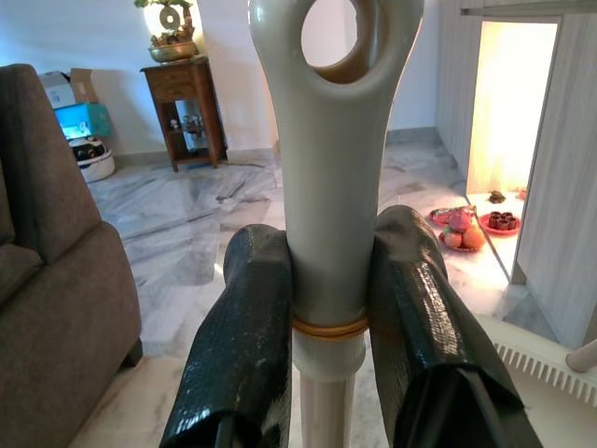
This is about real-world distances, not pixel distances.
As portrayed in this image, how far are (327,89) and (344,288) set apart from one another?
4.4 cm

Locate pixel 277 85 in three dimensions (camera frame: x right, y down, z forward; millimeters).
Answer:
(-4, -24, 67)

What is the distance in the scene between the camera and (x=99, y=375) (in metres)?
0.900

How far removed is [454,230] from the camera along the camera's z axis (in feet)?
4.510

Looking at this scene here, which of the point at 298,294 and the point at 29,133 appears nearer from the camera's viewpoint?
the point at 298,294

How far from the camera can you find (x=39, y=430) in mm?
766

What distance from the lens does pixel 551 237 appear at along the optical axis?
92.3cm

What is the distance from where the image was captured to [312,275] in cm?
8.5

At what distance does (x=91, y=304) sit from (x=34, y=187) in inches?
11.08

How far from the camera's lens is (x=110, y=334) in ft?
3.035

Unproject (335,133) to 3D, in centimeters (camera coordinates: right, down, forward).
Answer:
(0.6, -1.6, 6.8)

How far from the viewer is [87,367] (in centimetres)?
85.5

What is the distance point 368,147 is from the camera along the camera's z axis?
2.81 inches

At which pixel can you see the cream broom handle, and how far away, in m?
(330, 187), 0.074 m

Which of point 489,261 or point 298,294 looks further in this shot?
point 489,261

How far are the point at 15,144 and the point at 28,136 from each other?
0.028 metres

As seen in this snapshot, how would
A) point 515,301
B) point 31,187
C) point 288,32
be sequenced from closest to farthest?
point 288,32
point 31,187
point 515,301
